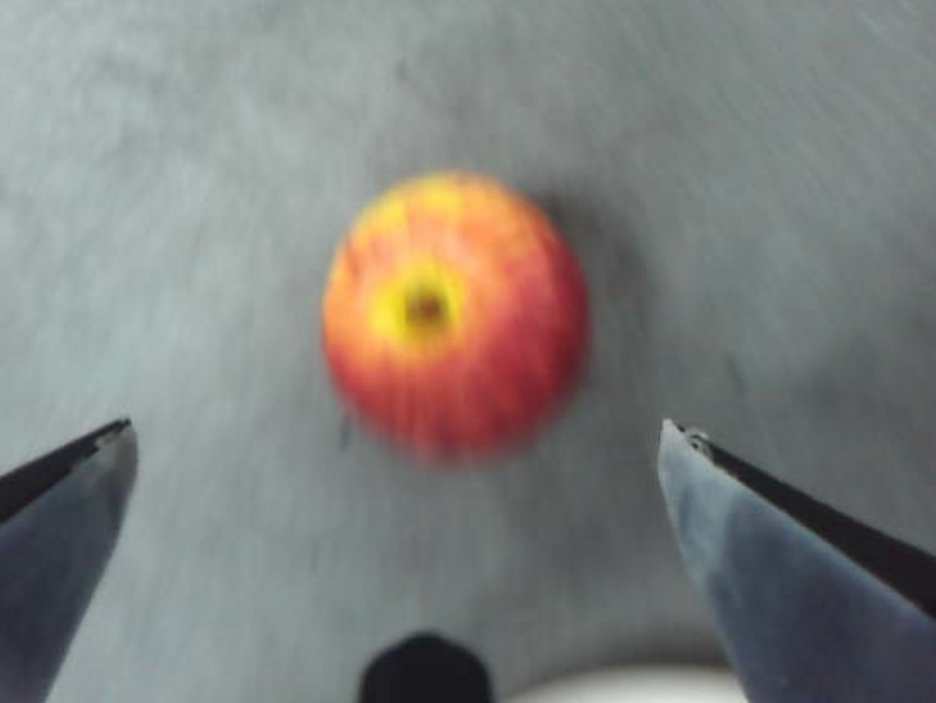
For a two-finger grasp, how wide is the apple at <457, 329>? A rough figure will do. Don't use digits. seven centimetres
